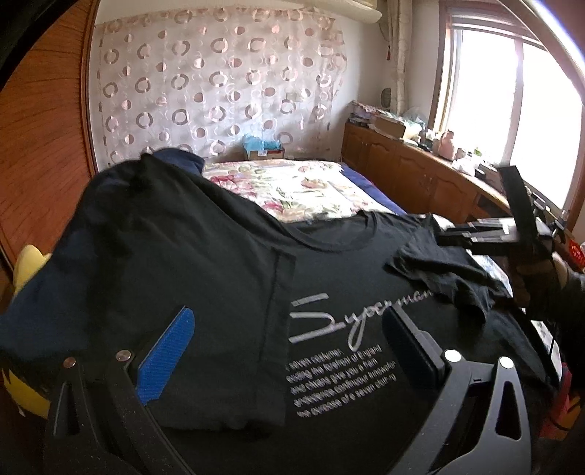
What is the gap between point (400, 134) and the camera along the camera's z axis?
1415mm

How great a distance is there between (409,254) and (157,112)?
191.7 centimetres

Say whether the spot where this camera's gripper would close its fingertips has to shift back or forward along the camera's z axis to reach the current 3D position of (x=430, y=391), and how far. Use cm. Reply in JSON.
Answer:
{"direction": "back", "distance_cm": 7.6}

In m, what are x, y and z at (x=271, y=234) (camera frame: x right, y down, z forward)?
(-0.018, -0.014, 0.264)

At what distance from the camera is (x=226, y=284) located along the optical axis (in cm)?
17.6

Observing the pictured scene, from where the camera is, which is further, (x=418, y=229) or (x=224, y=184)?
(x=224, y=184)

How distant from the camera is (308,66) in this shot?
147.7 centimetres

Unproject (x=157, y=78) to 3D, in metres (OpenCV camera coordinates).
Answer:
(-0.991, -1.289, 1.155)

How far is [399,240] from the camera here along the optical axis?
12.62 inches

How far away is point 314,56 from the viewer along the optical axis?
1.426m

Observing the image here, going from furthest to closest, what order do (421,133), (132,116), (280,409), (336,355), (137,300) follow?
(421,133)
(132,116)
(336,355)
(280,409)
(137,300)

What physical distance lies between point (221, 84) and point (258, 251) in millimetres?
1801

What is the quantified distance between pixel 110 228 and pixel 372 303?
0.252 metres

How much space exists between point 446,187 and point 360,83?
1.357 meters

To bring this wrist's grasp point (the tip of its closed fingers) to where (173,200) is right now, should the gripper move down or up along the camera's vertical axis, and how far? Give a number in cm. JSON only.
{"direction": "up", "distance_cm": 7.5}

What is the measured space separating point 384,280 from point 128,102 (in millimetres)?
2007

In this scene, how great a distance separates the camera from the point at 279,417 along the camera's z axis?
0.417 feet

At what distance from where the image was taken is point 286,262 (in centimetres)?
24.2

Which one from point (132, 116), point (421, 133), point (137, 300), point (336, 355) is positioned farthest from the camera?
point (421, 133)

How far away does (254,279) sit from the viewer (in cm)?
20.7

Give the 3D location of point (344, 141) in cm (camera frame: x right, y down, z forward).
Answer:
(56.5, -103.6, 202.3)

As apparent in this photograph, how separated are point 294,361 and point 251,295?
0.222ft

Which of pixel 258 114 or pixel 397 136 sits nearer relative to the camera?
pixel 397 136

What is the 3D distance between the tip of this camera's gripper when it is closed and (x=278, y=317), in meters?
0.069

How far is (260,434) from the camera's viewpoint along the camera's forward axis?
116 mm

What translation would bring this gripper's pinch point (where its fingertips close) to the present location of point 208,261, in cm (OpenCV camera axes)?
(-6.2, -2.3, 4.2)

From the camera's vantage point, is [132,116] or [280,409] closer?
[280,409]
